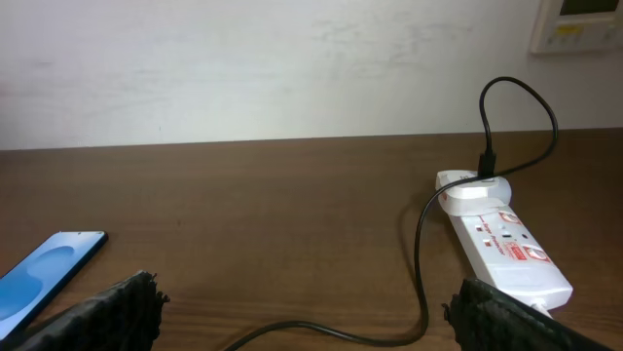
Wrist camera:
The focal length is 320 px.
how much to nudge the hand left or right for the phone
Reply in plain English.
29 centimeters to the left or so.
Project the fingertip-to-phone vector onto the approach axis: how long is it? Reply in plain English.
Roughly 17 centimeters.
